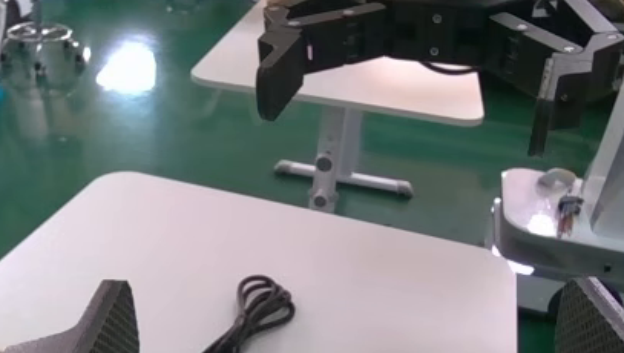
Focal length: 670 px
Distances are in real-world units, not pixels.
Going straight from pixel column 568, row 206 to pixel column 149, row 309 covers 158 cm.
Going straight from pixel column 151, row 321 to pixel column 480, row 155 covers 253 cm.
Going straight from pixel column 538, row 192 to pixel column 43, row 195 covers 172 cm.
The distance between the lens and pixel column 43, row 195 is 243 cm.
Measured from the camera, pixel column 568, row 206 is 199 cm away.
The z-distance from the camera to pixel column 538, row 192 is 207 cm.
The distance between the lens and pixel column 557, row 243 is 187 cm.
